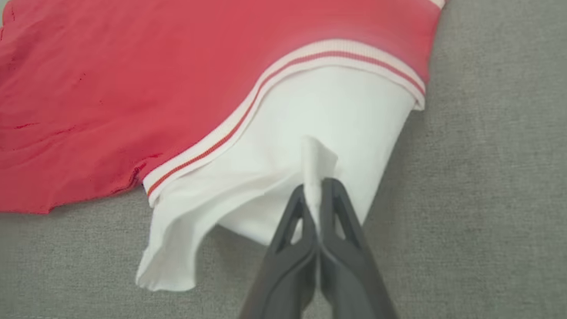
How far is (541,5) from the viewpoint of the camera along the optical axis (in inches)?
6.86

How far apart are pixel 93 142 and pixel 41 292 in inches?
3.62

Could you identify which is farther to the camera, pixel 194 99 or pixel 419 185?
pixel 194 99

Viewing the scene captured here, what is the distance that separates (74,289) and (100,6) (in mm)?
241

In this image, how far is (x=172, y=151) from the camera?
209mm

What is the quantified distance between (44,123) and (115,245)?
11.7 centimetres

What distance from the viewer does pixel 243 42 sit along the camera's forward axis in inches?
9.33

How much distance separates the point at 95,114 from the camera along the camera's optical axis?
10.22 inches

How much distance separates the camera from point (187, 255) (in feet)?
0.531

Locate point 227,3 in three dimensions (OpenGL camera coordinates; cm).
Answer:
(-3.9, 10.9, -26.9)

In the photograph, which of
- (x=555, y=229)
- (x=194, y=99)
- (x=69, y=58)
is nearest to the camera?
(x=555, y=229)

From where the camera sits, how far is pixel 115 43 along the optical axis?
29.4 cm

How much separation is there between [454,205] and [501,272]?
31 mm

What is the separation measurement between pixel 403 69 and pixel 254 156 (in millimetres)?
70

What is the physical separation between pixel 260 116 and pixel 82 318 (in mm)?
150

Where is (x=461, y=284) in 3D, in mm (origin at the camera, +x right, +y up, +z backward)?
(69, -49, -143)

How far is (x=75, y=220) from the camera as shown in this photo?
0.236m

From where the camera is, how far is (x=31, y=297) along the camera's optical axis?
0.758 ft

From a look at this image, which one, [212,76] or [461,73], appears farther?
[212,76]

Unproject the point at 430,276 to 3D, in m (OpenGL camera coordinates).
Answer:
(0.058, -0.047, -0.148)

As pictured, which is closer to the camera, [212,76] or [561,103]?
[561,103]

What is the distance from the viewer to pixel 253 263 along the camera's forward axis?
18.0 centimetres

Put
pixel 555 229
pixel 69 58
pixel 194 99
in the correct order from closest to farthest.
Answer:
1. pixel 555 229
2. pixel 194 99
3. pixel 69 58
